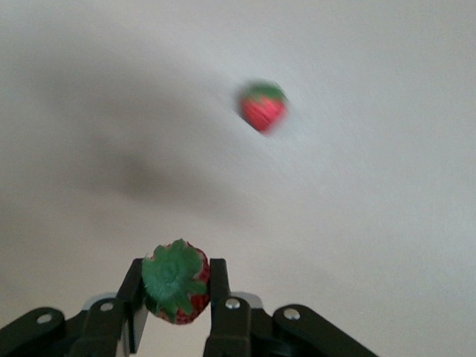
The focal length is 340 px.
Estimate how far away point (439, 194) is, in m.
0.27
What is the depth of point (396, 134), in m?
0.26
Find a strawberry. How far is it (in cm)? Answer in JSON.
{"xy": [177, 272], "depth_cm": 13.2}
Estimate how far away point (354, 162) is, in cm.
26.4
